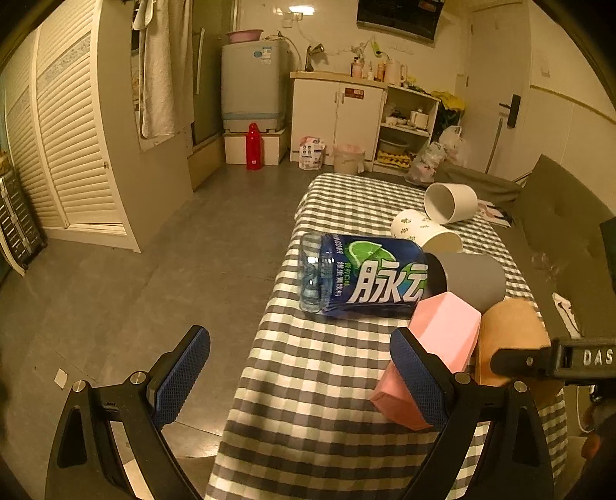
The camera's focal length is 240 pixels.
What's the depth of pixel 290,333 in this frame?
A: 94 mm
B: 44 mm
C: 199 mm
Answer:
C: 199 mm
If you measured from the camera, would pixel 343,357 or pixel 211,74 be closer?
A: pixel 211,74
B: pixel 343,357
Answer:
B: pixel 343,357
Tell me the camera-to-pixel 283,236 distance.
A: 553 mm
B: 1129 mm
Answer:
B: 1129 mm
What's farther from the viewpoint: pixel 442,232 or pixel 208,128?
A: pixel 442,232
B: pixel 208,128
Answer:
B: pixel 208,128
